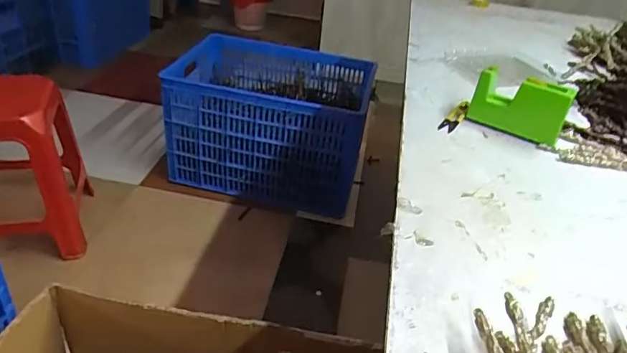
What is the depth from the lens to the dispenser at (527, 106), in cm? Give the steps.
Opposite edges: (475, 89), (565, 120)
Actual size parallel to the image plane: about 14.1 cm
Apparent size = sqrt((565 - 475)^2 + (120 - 89)^2) = 95 px
Focal length: about 490 px
Distance = focal length * actual size / apparent size = 490 * 14.1 / 95 = 72.7 cm
